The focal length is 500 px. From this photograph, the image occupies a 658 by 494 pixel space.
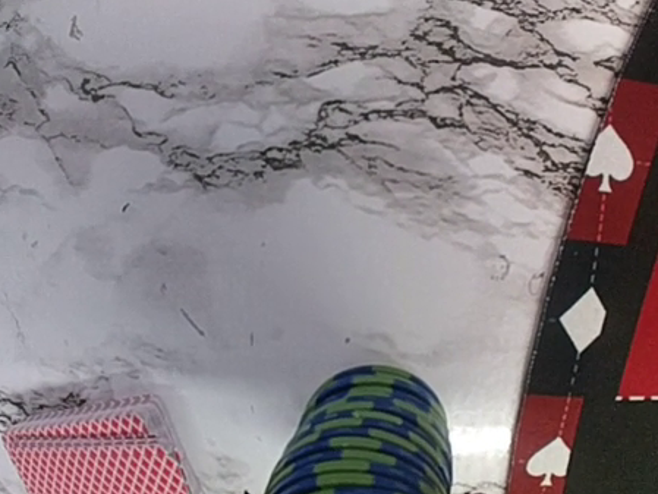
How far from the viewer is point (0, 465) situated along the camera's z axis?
15.4 cm

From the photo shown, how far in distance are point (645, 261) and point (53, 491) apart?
0.187 m

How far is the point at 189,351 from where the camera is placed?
0.436 feet

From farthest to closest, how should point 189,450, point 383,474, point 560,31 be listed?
point 189,450
point 560,31
point 383,474

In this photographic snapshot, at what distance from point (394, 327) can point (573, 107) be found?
72 millimetres

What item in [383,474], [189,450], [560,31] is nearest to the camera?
[383,474]

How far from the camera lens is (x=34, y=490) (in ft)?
0.427

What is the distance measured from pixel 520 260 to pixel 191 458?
0.111 metres

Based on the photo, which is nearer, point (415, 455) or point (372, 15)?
point (415, 455)

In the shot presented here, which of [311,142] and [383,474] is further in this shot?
[311,142]

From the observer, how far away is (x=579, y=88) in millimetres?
109

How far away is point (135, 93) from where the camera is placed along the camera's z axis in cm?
12.4

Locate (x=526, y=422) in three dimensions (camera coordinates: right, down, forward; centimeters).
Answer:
(5.3, 4.8, 12.1)

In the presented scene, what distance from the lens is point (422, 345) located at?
124mm

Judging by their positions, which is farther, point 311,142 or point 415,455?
point 311,142

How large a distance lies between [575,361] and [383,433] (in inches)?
2.29

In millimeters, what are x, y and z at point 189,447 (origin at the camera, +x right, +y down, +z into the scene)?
(-43, 61, 138)

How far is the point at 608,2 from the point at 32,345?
198 mm

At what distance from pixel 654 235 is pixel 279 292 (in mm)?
99

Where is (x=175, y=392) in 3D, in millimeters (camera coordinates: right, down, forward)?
(-45, 42, 136)

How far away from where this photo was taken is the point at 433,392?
0.408 ft

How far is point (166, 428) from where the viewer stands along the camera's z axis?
0.433ft

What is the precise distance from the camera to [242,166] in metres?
0.123
